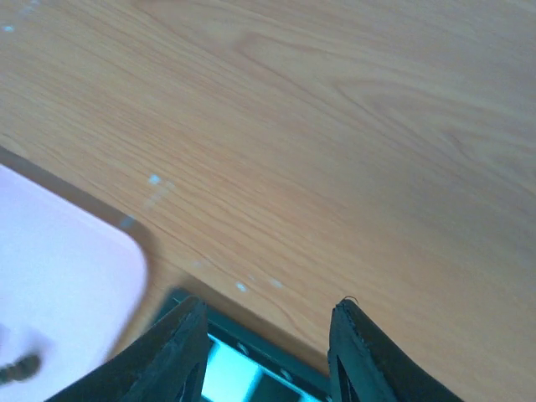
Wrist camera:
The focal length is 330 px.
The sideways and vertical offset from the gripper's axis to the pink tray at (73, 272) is 14.6 cm left and 7.9 cm down.
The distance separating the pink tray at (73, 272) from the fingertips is 20.3 cm.
